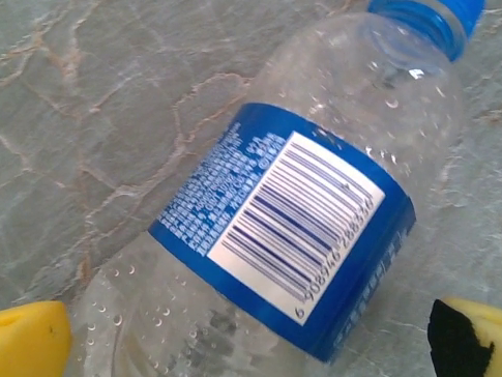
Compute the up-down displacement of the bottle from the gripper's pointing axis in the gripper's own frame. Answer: up: 2.2 cm
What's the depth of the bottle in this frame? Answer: 8.3 cm
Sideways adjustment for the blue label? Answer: right: 0.9 cm
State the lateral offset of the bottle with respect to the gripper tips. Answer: right: 0.6 cm
